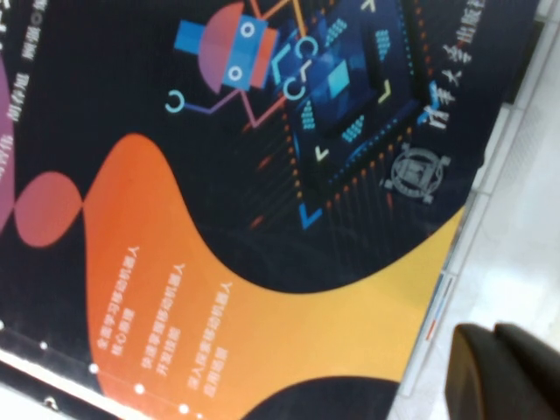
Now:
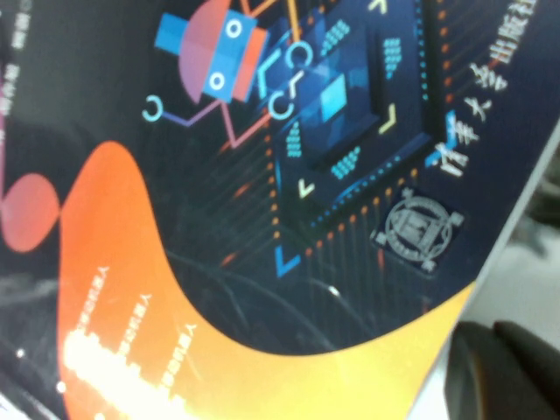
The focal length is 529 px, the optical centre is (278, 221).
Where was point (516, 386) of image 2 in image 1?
on the gripper
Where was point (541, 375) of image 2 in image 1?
on the gripper
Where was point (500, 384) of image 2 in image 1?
on the gripper
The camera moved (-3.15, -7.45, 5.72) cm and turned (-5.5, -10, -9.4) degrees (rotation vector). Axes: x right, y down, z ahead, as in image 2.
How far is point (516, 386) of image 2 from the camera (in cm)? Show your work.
In image 1: it moves with the camera, so can't triangulate
Estimated depth ≈ 8.8 cm
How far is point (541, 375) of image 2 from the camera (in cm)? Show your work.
In image 1: it moves with the camera, so can't triangulate
Estimated depth ≈ 9.3 cm
